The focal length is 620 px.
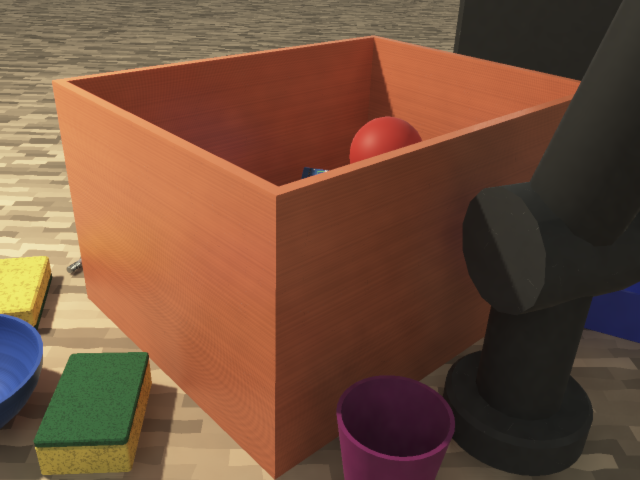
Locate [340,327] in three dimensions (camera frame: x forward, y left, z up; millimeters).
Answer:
(425, -14, -60)

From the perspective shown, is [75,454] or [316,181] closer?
[316,181]

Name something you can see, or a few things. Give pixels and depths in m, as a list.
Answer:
- sponge [95, 414]: 0.443 m

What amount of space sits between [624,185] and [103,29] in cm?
187.3

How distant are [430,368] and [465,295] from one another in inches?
2.79

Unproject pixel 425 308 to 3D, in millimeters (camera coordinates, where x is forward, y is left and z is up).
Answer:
(497, -84, -55)

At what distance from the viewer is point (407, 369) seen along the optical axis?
51.5 centimetres

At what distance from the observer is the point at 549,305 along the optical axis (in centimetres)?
39.8

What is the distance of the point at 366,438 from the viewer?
1.426ft

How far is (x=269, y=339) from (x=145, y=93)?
30.7 cm

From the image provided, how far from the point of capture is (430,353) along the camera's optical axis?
1.749 feet

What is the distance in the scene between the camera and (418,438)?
1.401 feet

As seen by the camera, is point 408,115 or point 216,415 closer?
point 216,415

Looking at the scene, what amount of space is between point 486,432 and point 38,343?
34.5cm

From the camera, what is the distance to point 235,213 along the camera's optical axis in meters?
0.372

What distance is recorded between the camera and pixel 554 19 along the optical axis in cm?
93.5

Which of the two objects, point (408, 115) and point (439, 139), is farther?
point (408, 115)

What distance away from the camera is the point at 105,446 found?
1.401 feet
